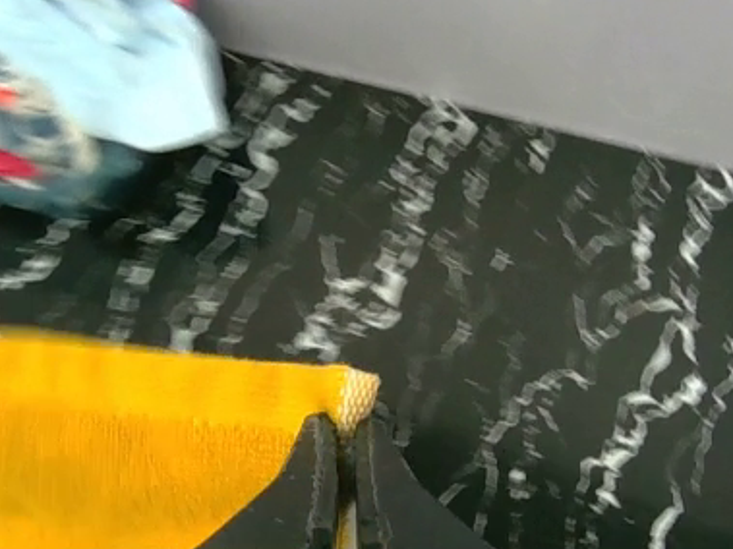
What is the distance between the camera and the point at (233, 480)?
Options: 1569 millimeters | 336 millimeters | 155 millimeters | 726 millimeters
155 millimeters
Distance, the point at (670, 346) to the point at (233, 480)?
Options: 797 millimeters | 431 millimeters
431 millimeters
Is the point at (62, 466) further away from the camera than the point at (670, 346)?
Options: Yes | No
No
The point at (484, 285) closer than 300 millimeters to the lens?
Options: Yes | No
No
Is the camera closer to the point at (140, 215) than to the point at (550, 530)?
Options: Yes | No
No
